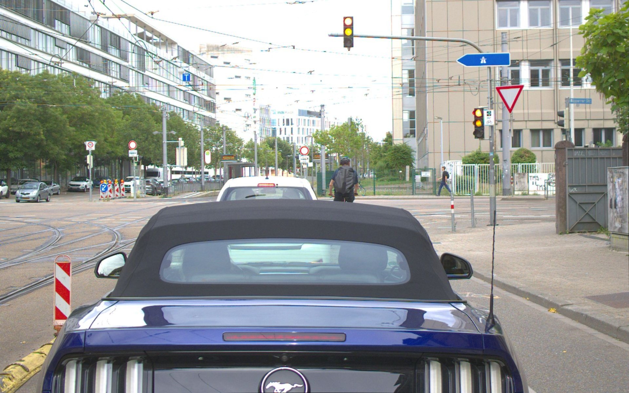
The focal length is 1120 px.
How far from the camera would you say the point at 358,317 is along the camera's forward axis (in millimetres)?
4074

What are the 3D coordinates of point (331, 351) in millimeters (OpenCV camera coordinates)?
(59, 502, 3568)

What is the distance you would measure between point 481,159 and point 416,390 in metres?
71.2

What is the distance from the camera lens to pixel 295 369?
11.6 feet

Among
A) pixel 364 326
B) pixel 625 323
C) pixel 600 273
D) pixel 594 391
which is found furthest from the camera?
pixel 600 273

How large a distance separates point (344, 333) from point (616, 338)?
7.50m

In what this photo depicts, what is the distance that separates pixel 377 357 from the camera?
11.8 feet

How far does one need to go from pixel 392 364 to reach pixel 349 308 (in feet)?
1.75

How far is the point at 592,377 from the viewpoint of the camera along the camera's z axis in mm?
8703

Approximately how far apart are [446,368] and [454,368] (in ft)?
0.11

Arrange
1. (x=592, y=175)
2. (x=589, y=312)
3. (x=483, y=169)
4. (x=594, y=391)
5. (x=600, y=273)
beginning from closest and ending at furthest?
1. (x=594, y=391)
2. (x=589, y=312)
3. (x=600, y=273)
4. (x=592, y=175)
5. (x=483, y=169)

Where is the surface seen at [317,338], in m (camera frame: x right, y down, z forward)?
(0.02, 0.49, 3.79)

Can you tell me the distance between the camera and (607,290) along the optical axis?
45.0 ft

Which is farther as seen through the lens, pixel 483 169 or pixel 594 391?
pixel 483 169

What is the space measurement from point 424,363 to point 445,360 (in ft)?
0.29

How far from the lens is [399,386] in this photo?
372 centimetres

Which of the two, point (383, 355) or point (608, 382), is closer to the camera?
point (383, 355)

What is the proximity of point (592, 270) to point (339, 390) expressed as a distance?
13540mm

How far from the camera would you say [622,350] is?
9916 mm

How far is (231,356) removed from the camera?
11.7 ft

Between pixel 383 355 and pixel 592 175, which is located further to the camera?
pixel 592 175

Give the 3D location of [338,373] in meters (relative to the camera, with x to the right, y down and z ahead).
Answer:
(0.08, 0.58, 3.59)

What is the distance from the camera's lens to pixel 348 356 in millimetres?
3518
